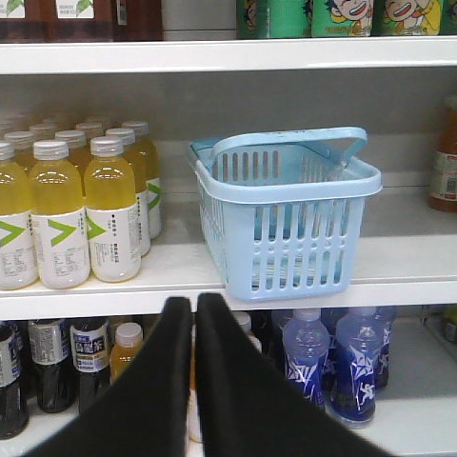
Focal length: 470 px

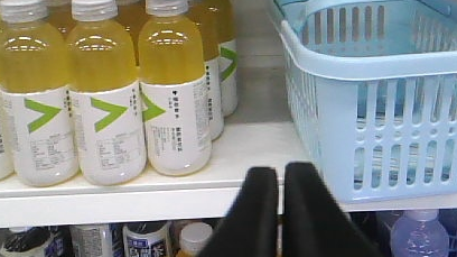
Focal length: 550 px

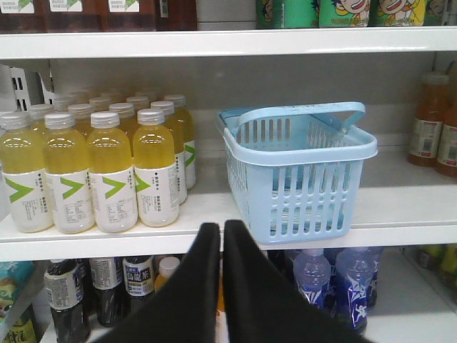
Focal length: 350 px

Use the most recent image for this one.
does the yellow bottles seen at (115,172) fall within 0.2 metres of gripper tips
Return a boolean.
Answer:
False
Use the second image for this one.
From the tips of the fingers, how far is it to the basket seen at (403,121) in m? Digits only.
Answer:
0.374
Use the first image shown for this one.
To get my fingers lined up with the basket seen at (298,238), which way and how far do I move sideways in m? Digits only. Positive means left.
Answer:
-0.129
